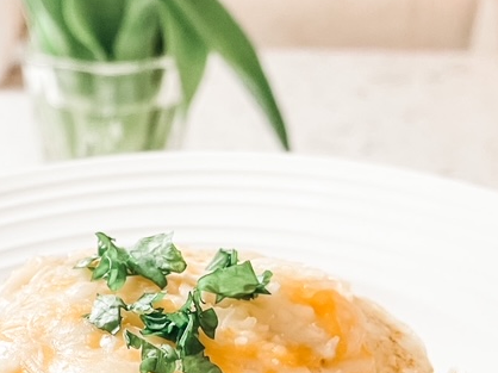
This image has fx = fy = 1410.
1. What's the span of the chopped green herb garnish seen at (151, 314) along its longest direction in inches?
Approximately 1.3 in.
